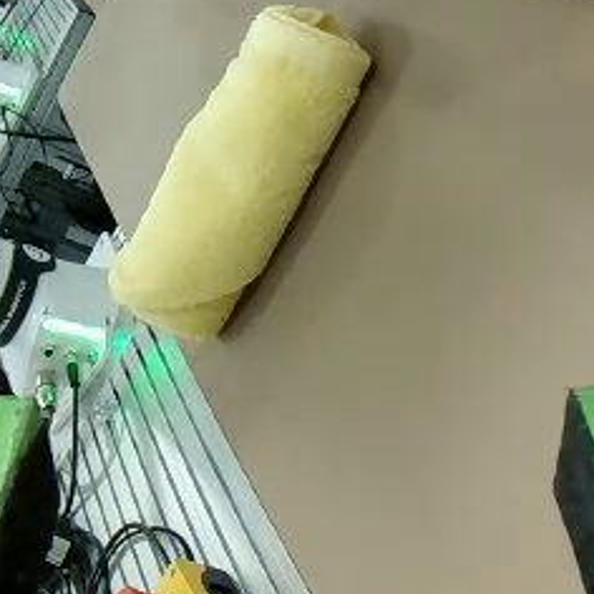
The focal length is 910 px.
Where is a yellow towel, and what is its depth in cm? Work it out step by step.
Pixel: (245, 162)
Edges: (183, 138), (298, 200)
Apparent size = √((298 − 183)² + (200 − 138)²) = 131 px
Actual size ≈ 8.1 cm
Distance from the camera = focal length × actual size ÷ apparent size = 910 × 8.1 ÷ 131 = 56.3 cm
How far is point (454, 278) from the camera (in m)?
0.43
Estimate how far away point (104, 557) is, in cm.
88.2
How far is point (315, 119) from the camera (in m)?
0.54
